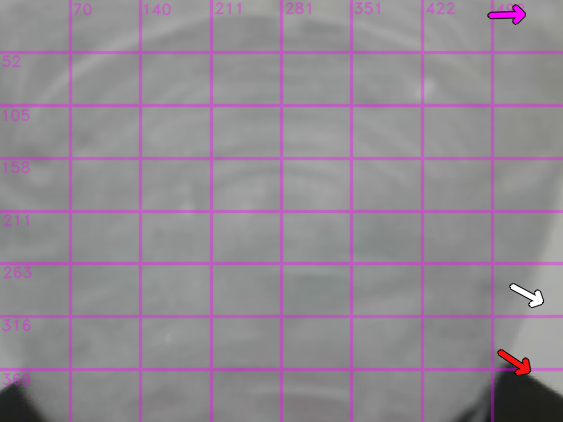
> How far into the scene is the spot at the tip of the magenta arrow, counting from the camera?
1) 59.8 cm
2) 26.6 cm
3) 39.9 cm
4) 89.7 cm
3
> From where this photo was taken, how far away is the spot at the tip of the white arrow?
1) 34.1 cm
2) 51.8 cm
1
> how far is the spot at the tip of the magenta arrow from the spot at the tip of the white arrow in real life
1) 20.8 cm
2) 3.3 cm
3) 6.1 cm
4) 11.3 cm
1
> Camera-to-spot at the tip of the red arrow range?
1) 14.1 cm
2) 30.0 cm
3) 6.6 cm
2
